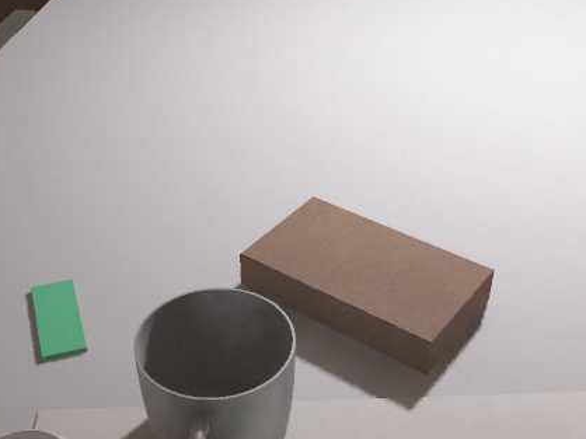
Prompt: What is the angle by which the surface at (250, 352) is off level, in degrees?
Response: approximately 85°

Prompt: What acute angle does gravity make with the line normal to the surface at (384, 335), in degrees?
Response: approximately 90°

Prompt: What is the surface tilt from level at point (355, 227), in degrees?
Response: approximately 0°

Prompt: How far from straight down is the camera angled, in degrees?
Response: approximately 54°

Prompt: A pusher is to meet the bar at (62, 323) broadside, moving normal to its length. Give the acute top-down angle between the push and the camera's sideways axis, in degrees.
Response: approximately 19°

